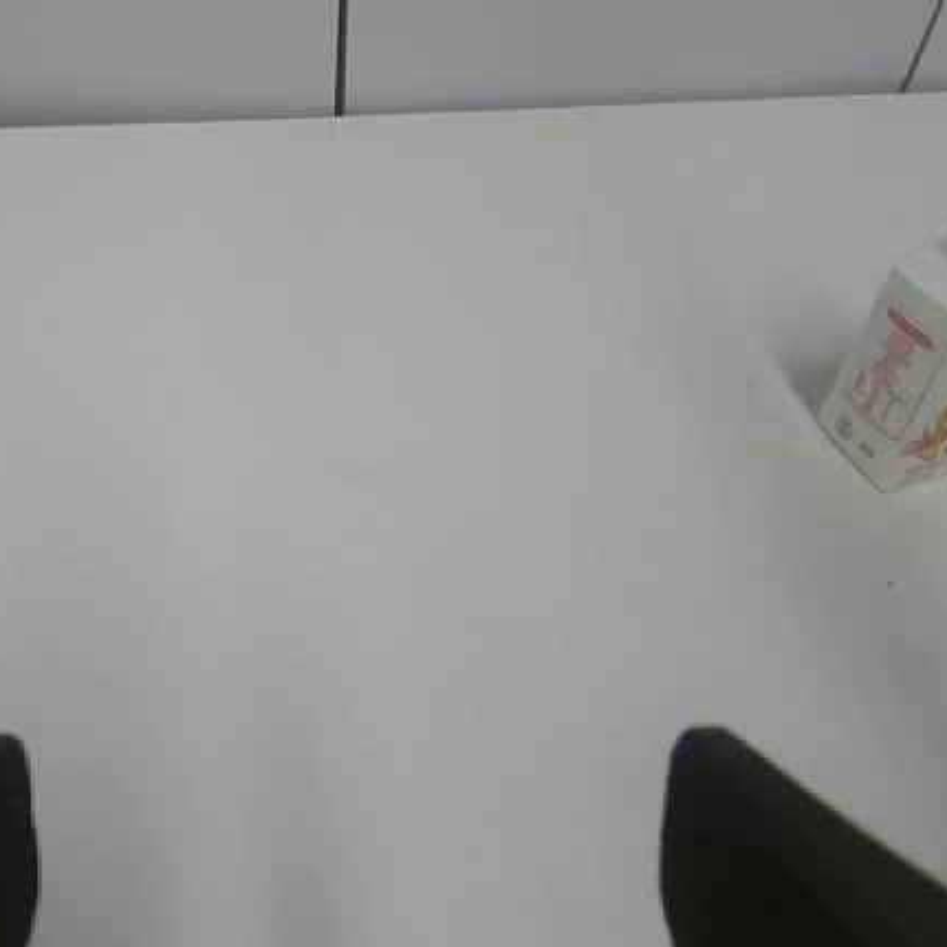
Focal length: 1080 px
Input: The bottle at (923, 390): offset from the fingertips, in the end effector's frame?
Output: right by 22.0 cm; down by 3.5 cm; forward by 29.7 cm
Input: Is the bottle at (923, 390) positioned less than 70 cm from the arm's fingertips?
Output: yep
